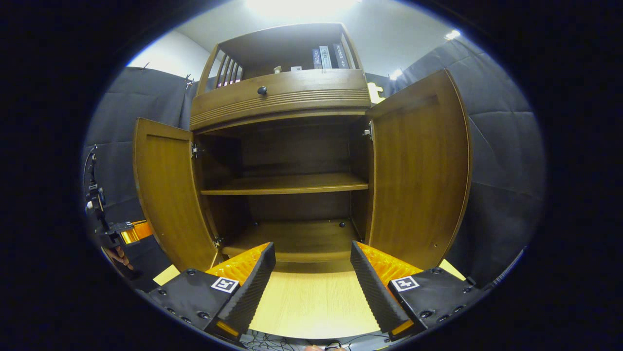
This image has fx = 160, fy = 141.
the shoe cabinet at (286, 146) depth (centimetres) = 71.7
the surface at (391, 192) depth value (centimetres) = 30.0
the surface at (422, 210) z-depth (centimetres) = 19.1
farther item, the surface at (232, 247) vs the surface at (347, 230) = surface at (347, 230)
nearer of the surface at (398, 127) and the surface at (427, 193) = surface at (427, 193)
the surface at (306, 159) observed depth (centimetres) = 72.6
